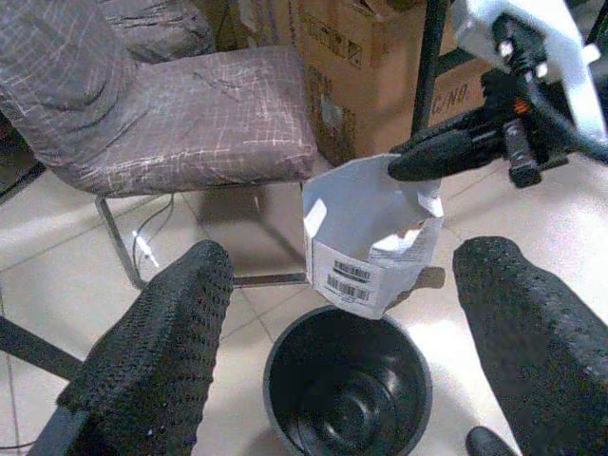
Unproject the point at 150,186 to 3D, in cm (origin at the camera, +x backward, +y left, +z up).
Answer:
(-68.4, 27.5, 7.2)

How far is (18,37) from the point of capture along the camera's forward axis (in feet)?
1.970

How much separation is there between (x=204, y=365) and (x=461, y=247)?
0.071 m

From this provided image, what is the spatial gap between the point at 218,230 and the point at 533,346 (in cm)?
105.5

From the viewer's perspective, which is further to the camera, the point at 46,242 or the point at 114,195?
the point at 46,242

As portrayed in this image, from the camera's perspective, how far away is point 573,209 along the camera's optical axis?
1031 mm

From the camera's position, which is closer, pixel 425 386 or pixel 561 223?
pixel 425 386

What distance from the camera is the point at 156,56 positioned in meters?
0.971

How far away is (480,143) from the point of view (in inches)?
8.75

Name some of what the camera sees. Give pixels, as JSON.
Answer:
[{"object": "barcoded carton", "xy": [370, 242]}]

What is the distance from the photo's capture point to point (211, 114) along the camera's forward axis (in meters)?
0.733

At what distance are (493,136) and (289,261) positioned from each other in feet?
2.660

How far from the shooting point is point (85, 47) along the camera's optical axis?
0.735 meters

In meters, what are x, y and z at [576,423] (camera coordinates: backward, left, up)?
(-0.058, -0.041, -0.030)

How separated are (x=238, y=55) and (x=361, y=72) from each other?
0.275 meters

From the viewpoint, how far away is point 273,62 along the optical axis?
32.64 inches

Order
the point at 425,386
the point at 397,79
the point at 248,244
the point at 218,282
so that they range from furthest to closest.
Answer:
1. the point at 248,244
2. the point at 397,79
3. the point at 425,386
4. the point at 218,282

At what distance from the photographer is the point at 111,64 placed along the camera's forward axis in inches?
31.35
